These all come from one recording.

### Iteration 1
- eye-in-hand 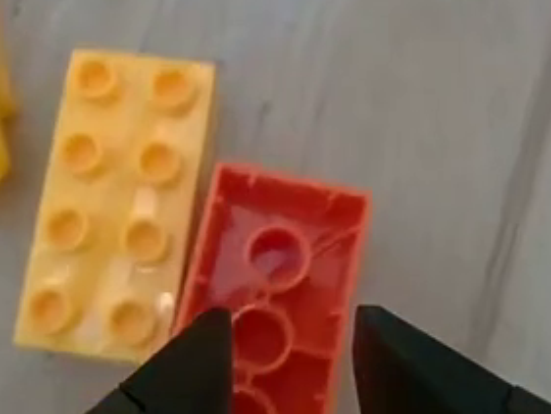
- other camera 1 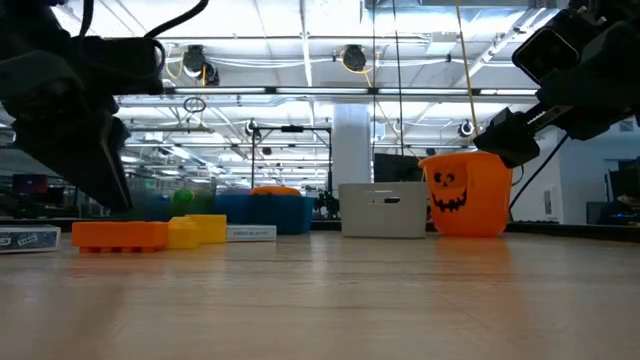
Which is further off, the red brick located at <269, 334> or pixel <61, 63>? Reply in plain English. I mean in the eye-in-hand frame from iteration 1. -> Pixel <61, 63> is farther.

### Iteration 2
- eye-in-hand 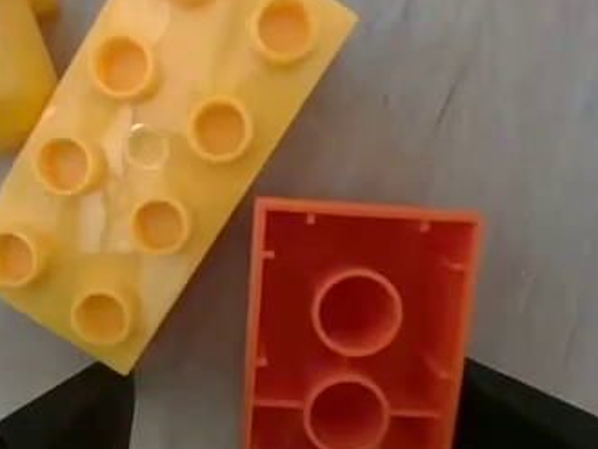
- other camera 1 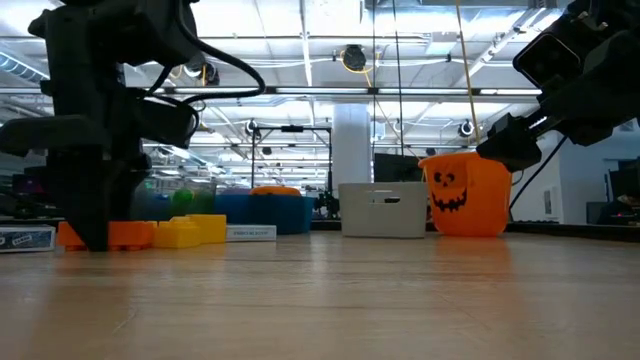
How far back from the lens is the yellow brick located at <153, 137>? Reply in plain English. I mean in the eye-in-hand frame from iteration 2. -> Looks like 8 centimeters.
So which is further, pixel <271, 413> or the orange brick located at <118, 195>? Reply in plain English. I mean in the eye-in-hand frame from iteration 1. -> The farther one is the orange brick located at <118, 195>.
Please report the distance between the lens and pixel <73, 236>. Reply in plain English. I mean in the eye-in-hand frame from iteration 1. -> It's roughly 13 centimeters from the lens.
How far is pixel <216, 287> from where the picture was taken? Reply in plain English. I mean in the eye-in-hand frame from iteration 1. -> Approximately 11 centimeters.
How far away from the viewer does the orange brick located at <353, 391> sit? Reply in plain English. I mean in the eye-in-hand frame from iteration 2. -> The orange brick located at <353, 391> sits about 9 centimeters away.
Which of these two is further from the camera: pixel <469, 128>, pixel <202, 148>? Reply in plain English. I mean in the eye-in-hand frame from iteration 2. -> Looks like pixel <469, 128>.
